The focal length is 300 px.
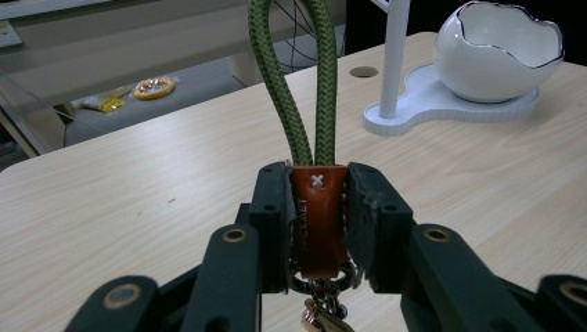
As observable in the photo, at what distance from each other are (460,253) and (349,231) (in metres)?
0.037

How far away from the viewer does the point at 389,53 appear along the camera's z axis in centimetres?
33.0

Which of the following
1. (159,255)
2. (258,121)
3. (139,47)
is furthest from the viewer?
(139,47)

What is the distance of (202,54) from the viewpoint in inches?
66.65

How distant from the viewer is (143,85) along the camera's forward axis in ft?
7.901

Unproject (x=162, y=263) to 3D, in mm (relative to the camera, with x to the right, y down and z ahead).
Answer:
(-113, 84, 257)

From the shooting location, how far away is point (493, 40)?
0.387m

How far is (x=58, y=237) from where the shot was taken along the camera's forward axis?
0.953 ft

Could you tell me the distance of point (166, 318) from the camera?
6.3 centimetres

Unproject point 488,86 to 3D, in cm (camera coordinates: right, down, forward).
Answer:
(22.2, -9.2, 34.1)

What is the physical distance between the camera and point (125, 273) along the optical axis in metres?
0.252

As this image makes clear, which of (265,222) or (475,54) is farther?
(475,54)

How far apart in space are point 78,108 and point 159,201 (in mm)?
2540

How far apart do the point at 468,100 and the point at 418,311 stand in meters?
0.381

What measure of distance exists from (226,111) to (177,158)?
0.392 ft

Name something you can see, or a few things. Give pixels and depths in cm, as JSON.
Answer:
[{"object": "bowl", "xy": [499, 51], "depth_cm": 31.1}]

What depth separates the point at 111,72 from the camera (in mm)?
1521

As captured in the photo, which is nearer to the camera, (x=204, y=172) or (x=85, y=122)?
(x=204, y=172)
